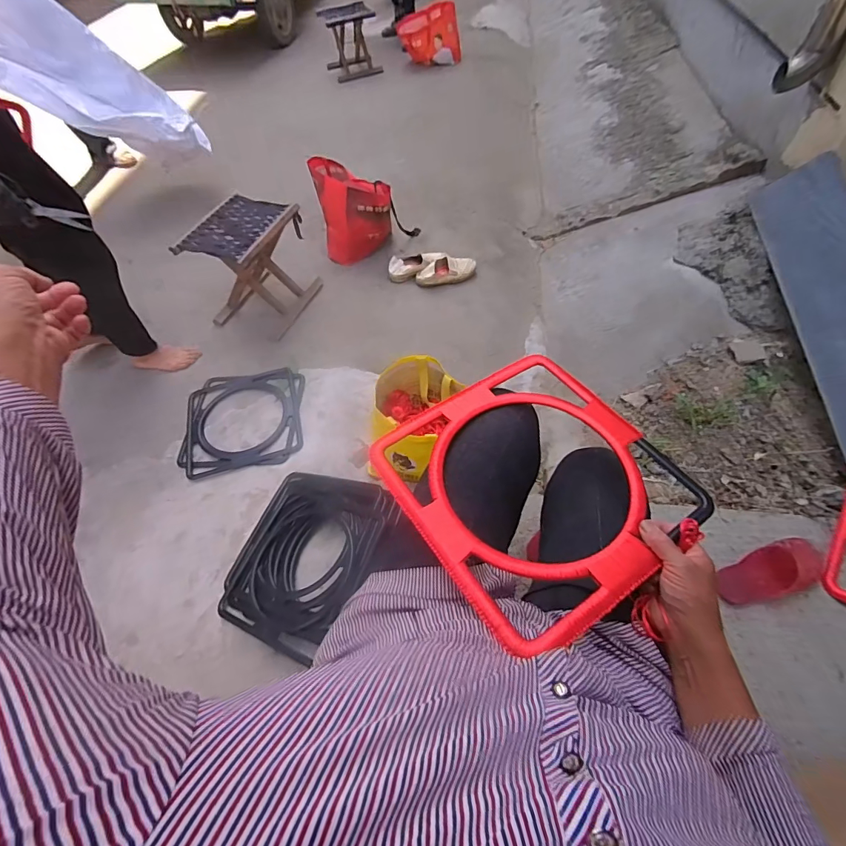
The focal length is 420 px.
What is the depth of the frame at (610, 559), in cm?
54.3
